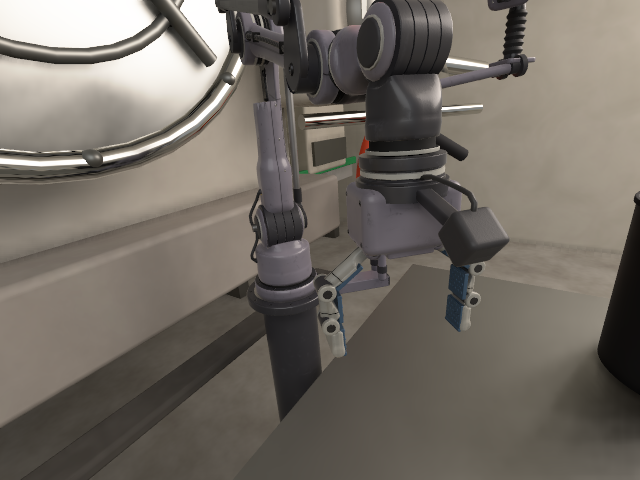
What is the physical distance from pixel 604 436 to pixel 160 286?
867mm

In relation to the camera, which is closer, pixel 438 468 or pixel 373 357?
pixel 438 468

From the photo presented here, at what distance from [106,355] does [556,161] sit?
3.285 m

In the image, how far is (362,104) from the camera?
135.55 inches

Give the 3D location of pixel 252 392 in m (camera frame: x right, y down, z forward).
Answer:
(-0.330, 0.746, 1.581)

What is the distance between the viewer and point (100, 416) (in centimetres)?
151.1

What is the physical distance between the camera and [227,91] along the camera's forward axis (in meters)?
0.751

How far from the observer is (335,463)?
1.529 ft

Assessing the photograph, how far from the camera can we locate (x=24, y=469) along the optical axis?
129.3 cm

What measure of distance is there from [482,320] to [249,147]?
919mm

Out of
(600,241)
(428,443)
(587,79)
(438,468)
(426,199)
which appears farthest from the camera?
(600,241)

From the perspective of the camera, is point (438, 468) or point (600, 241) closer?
point (438, 468)

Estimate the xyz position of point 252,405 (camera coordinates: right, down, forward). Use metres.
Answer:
(-0.315, 0.772, 1.508)

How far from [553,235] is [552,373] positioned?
2849 millimetres

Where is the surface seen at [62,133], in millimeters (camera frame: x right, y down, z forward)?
(-423, -175, 531)

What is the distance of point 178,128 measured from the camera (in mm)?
667

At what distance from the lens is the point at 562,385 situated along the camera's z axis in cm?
56.5

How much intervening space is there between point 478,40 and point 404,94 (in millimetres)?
3239

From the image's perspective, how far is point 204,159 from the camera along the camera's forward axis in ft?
3.337

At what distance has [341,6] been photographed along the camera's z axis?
974 mm

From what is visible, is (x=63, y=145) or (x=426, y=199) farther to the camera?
(x=63, y=145)

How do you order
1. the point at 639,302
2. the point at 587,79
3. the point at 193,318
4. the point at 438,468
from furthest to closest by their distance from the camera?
the point at 587,79 > the point at 193,318 > the point at 639,302 > the point at 438,468

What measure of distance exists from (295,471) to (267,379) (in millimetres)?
1276
